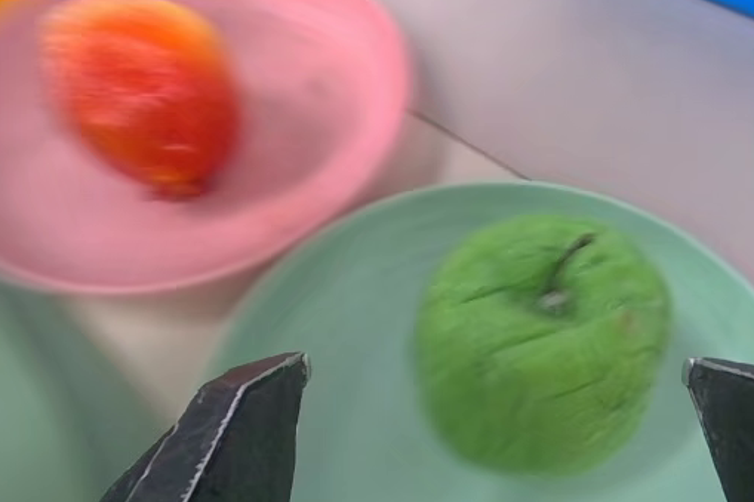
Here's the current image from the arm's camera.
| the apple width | 6.5 cm |
